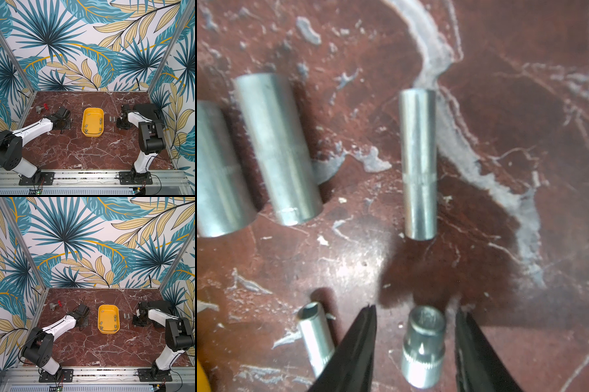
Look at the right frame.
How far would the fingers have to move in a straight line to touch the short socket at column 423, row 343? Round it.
~1 cm

